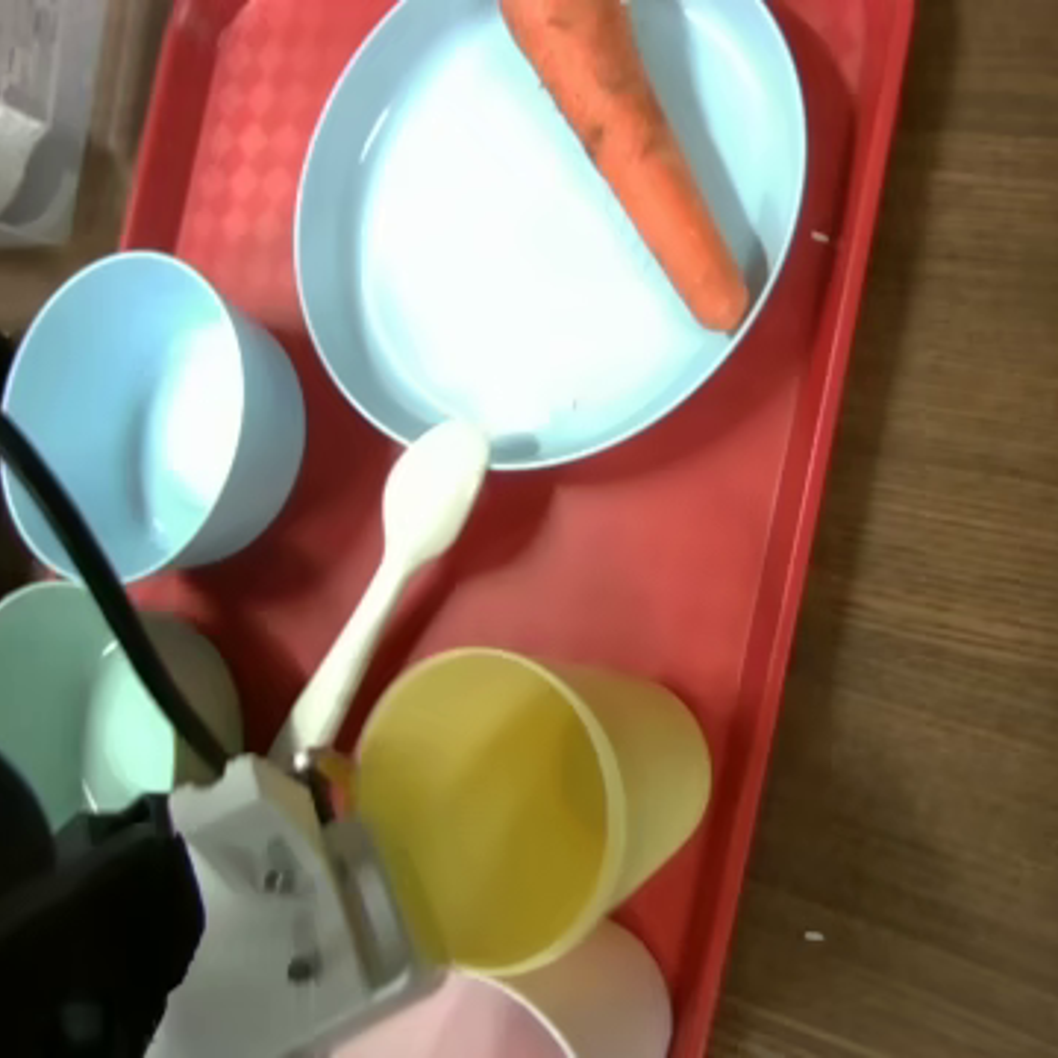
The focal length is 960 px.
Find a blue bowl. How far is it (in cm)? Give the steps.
Pixel: (151, 395)
Edges: (75, 280), (252, 536)
Span in the image = sqrt((252 - 75)**2 + (536 - 280)**2) = 311 px
True span ~ 11.6 cm
Depth = focal length * true span / span in the image = 960 * 11.6 / 311 = 35.8 cm
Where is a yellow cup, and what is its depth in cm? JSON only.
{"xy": [530, 783], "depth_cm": 26.7}
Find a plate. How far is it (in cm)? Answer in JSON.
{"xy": [498, 318], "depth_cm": 33.1}
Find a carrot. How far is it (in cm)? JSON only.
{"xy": [606, 116], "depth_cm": 29.0}
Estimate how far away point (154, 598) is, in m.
0.38
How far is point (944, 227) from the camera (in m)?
0.28
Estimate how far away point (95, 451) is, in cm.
37.5
